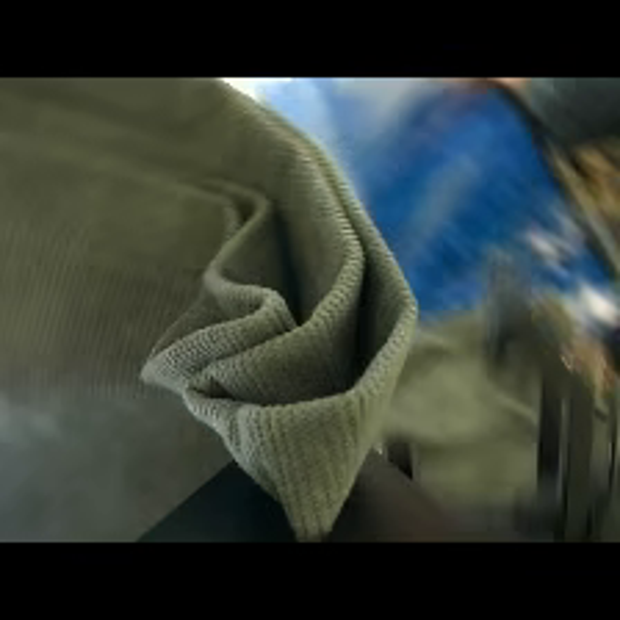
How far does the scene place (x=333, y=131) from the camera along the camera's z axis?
2.622 feet

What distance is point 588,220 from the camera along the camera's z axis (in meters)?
1.01

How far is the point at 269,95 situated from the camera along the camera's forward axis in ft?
2.53

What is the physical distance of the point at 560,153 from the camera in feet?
3.50

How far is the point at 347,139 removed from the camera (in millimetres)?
805

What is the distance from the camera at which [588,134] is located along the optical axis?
45.53 inches

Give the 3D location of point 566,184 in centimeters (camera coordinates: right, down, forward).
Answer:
(42.6, -21.1, 102.9)

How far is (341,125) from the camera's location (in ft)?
2.66

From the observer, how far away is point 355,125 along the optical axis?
82.3 cm

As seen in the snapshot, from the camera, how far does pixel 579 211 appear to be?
3.320 ft
